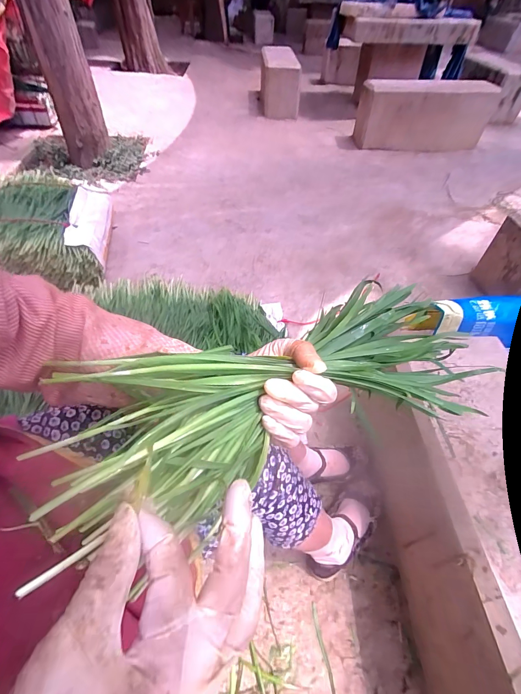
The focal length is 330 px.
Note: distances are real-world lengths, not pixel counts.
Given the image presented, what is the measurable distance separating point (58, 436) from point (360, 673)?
25.49 inches

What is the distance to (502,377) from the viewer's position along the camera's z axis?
65.4 centimetres

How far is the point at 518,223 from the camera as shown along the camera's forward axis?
1157 millimetres

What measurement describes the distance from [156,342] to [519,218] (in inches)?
55.44

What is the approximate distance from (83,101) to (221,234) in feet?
3.202

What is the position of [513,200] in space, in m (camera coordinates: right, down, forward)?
(1.622, -0.941, 2.100)

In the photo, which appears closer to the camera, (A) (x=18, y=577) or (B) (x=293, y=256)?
(A) (x=18, y=577)

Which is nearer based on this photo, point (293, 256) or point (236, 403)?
point (236, 403)

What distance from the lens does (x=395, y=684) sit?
561 millimetres

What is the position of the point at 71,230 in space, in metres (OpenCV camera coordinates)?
(-0.653, -0.402, 1.132)

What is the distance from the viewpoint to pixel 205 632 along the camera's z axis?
150 mm

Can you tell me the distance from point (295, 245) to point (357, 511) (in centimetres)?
121.8

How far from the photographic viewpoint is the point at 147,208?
1.635 meters

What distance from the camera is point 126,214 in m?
1.588

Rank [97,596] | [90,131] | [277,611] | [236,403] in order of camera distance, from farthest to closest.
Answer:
[90,131], [277,611], [236,403], [97,596]

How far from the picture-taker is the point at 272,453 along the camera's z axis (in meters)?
0.390

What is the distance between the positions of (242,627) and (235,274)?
125.7 cm

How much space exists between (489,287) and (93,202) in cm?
159.3

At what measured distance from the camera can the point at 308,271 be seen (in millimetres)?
1391

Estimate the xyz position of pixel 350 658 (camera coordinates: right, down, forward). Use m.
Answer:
(0.160, 0.556, 0.583)

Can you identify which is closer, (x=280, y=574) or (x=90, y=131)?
(x=280, y=574)

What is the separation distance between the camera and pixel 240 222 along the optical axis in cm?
163.5

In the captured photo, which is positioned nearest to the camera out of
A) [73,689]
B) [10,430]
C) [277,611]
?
[73,689]
